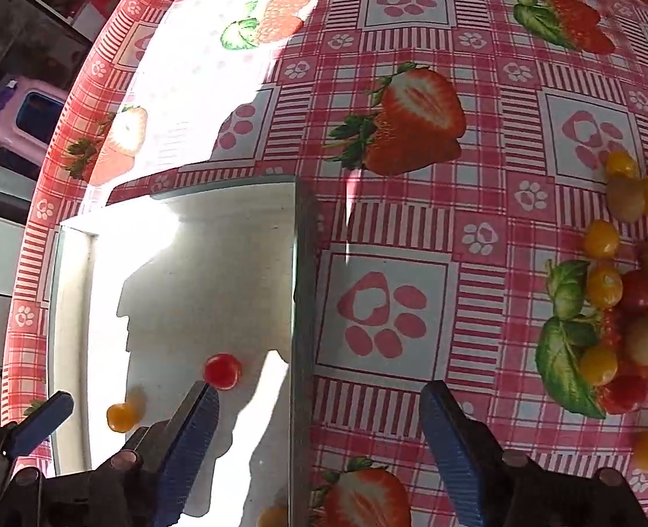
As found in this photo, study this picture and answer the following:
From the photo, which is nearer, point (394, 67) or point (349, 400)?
point (349, 400)

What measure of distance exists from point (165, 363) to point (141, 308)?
0.04m

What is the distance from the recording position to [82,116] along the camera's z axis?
0.871ft

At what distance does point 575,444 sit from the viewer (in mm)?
138

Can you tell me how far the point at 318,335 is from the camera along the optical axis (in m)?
0.19

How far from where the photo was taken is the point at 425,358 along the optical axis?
0.17 meters

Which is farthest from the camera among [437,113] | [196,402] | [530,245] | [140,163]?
[140,163]

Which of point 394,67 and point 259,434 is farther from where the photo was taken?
point 394,67

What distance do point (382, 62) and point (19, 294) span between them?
33.7 cm

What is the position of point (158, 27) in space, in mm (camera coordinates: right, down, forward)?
(-179, -267, 307)

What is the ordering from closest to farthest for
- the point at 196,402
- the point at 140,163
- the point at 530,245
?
the point at 196,402 → the point at 530,245 → the point at 140,163

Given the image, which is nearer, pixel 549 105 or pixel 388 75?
pixel 549 105

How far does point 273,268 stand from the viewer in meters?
0.21

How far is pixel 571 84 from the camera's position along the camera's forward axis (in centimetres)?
17.9

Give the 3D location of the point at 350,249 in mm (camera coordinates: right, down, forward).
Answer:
(14, -8, 198)

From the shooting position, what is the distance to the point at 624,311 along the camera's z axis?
5.68 inches

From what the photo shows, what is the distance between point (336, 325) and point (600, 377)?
0.14 meters

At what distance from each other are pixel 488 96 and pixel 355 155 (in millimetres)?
96

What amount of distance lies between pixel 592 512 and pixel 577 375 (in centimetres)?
12.1

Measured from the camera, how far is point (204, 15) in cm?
30.2

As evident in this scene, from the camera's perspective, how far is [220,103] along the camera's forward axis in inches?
10.12

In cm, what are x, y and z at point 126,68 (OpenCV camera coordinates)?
(-20.1, -20.7, 29.2)

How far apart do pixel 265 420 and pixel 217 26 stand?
0.35 meters
